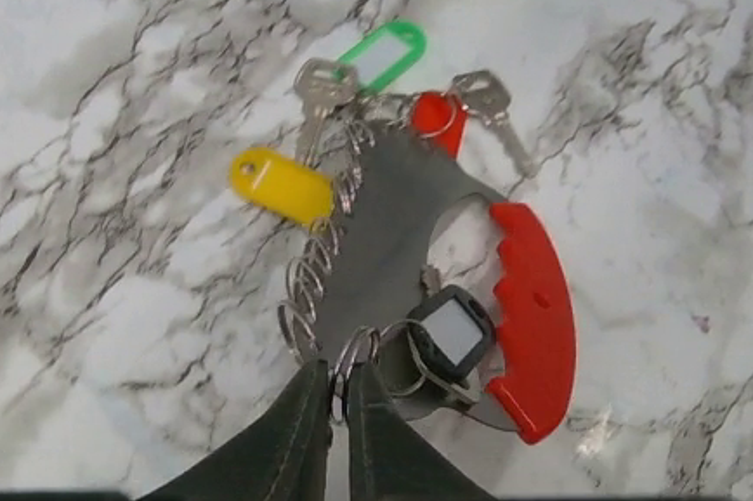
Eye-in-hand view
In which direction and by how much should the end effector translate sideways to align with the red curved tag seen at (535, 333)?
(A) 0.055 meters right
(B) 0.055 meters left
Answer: (A) 0.055 meters right
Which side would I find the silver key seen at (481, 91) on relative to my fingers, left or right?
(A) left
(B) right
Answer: (B) right
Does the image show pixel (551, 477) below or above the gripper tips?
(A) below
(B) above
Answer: (A) below
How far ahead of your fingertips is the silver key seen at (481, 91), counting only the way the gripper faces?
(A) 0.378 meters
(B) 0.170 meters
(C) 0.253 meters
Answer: (B) 0.170 meters
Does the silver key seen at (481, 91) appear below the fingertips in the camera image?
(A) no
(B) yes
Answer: (A) no
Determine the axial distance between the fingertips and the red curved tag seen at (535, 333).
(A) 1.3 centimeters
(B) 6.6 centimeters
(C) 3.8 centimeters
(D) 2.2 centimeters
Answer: (C) 3.8 centimeters
